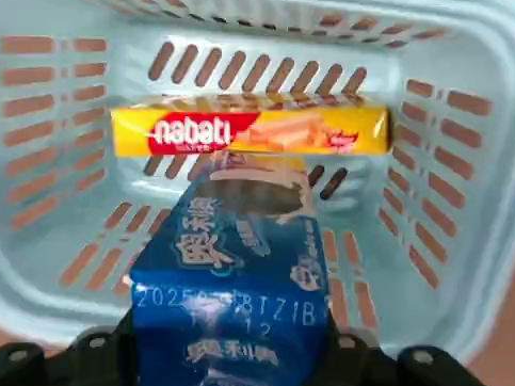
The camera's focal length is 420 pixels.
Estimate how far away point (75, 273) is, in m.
0.291
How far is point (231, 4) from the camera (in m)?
0.239
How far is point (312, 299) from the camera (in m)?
0.111
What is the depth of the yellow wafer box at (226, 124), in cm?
30.3
